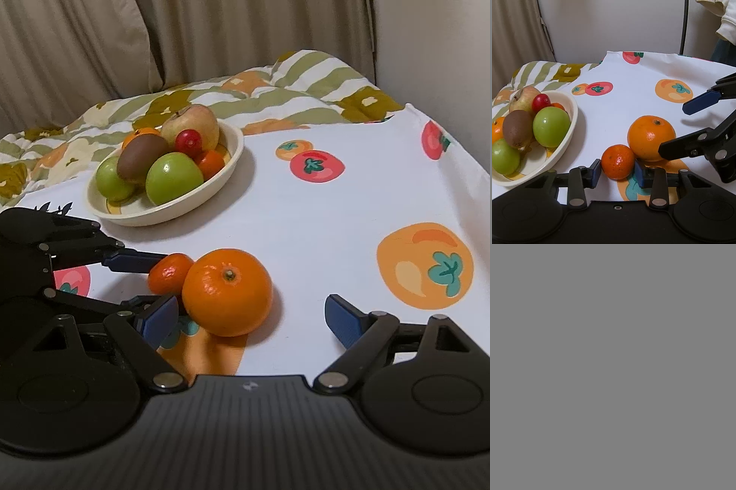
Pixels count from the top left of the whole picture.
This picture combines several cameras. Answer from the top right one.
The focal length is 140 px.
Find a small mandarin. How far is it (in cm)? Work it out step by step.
Pixel: (617, 162)
Opposite edges: (613, 179), (621, 144)
Span in the image = sqrt((621 - 613)**2 + (179 - 144)**2) = 36 px
True span ~ 3.9 cm
Distance from the camera = focal length * true span / span in the image = 140 * 3.9 / 36 = 15.2 cm
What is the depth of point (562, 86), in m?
0.648
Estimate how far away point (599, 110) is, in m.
0.242
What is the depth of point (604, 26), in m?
0.723
